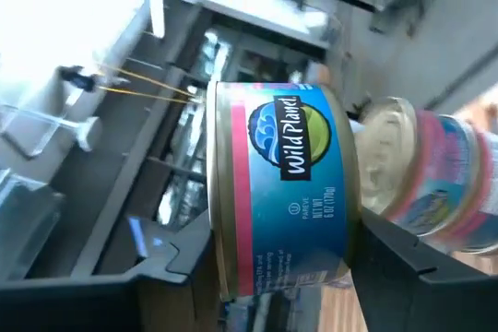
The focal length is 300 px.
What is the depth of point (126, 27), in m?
3.815
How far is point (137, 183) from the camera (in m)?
3.456
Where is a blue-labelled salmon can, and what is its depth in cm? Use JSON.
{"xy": [284, 174], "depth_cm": 8.3}
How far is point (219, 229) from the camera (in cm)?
8.2
